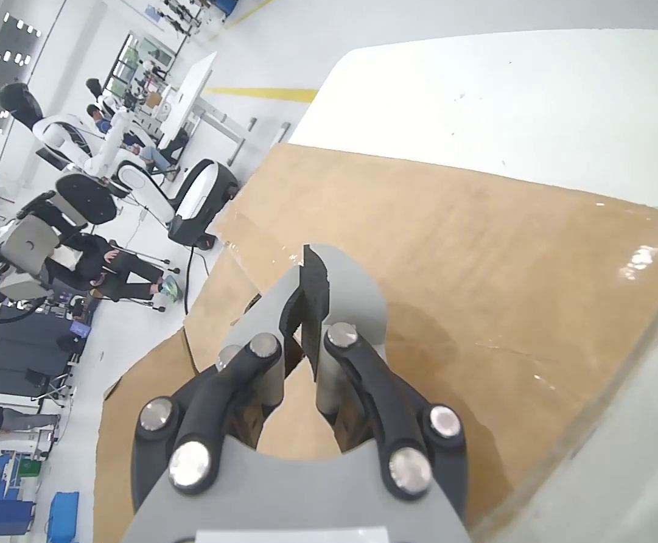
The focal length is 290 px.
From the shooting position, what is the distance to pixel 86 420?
9.626ft

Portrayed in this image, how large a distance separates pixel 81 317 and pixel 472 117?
17.401 ft

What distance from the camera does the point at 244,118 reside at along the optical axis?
2646mm

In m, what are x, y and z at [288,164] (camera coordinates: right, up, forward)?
(-0.038, 0.097, 0.258)

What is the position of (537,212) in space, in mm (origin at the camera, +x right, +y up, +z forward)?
(77, 22, 109)

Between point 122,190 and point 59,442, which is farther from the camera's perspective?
point 59,442

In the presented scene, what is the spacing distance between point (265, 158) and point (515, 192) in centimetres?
24.2

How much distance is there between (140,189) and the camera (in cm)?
186.3

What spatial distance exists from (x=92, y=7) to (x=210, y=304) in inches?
285.52

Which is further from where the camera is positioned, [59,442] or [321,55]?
[59,442]

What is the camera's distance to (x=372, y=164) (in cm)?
18.3

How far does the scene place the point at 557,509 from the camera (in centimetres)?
18.9

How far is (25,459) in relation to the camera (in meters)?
3.49

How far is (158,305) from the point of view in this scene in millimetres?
2372

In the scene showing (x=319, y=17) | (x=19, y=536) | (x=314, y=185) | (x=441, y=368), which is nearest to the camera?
(x=441, y=368)

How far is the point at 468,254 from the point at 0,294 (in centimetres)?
33.3

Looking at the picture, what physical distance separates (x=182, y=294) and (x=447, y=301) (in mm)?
2465

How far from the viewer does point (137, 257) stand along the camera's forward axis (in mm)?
2246

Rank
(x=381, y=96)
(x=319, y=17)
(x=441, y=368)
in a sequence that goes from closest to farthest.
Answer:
1. (x=441, y=368)
2. (x=381, y=96)
3. (x=319, y=17)

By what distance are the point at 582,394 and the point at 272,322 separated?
3.63 inches

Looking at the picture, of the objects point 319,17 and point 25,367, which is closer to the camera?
point 319,17

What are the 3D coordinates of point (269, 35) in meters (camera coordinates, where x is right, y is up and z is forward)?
(-0.648, 2.593, 3.008)

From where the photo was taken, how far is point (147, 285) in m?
2.20
